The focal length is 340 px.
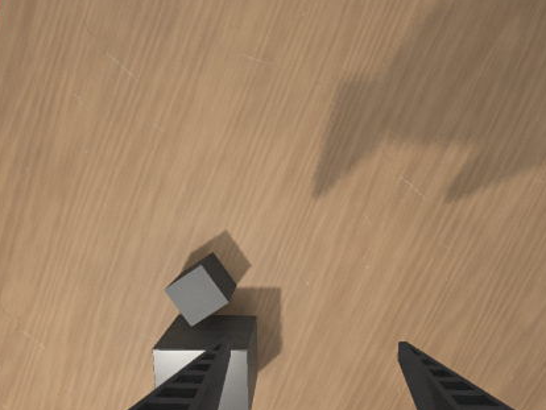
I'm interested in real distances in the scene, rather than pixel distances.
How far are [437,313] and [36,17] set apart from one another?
0.303 meters

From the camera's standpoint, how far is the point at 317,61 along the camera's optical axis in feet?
0.655

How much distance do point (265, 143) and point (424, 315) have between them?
148 millimetres

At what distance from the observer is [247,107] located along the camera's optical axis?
0.206 metres

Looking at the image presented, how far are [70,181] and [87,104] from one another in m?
0.049

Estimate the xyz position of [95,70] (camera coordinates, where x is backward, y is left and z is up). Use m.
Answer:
(-0.210, 0.105, 0.080)

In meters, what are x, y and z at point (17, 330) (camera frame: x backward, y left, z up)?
(-0.238, 0.171, -0.084)

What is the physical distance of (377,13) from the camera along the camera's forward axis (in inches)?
7.61

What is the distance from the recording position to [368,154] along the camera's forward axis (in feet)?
0.671

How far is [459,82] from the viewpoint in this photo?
0.195 meters

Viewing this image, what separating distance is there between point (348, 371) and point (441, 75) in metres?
0.193

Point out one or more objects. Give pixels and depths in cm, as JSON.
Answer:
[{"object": "block", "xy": [198, 339], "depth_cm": 19.7}, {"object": "cube", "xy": [202, 289], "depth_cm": 19.6}]

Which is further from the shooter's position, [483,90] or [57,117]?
[57,117]

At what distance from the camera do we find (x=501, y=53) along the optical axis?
191 mm

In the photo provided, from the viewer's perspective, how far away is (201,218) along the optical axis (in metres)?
0.218

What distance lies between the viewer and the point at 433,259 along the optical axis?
0.691ft
